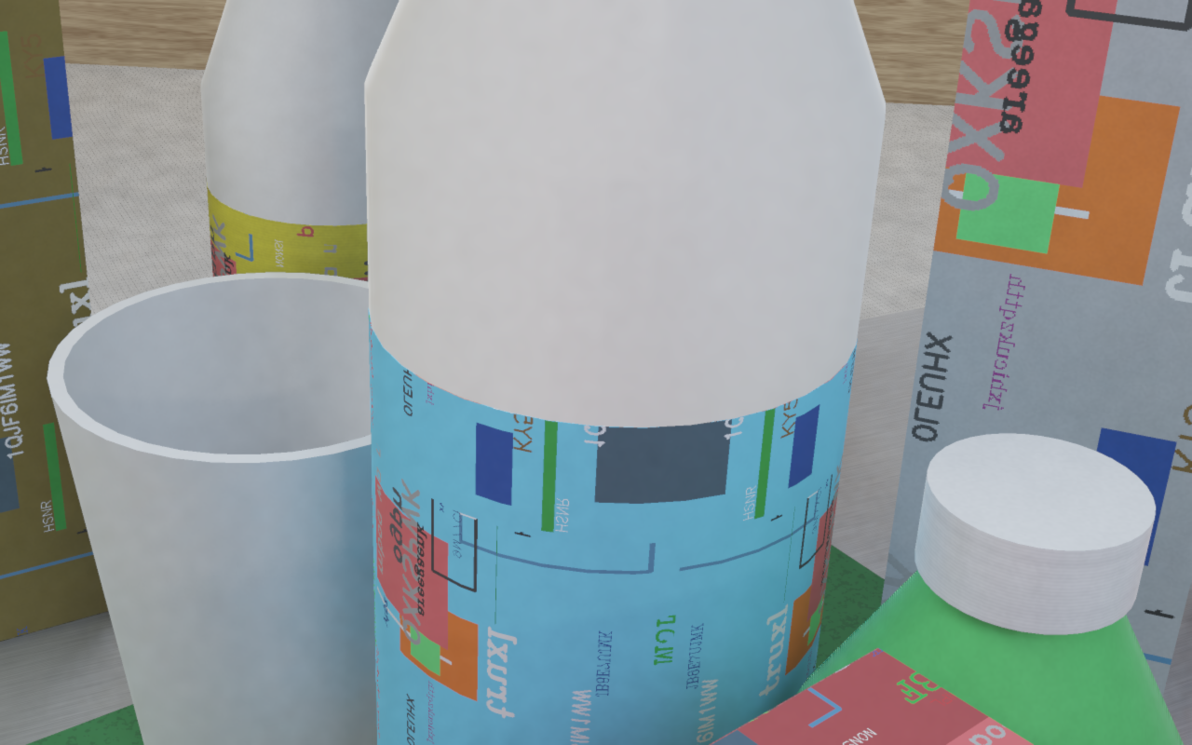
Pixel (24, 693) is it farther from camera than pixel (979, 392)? Yes.
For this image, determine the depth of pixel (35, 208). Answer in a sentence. I'd estimate 38.3 centimetres.
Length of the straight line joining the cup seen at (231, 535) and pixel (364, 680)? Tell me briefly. Best guess: 5.0 centimetres.
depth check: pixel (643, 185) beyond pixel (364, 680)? No.
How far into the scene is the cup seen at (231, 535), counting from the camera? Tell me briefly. 31.5 centimetres or so.
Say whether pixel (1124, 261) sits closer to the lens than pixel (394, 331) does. No.
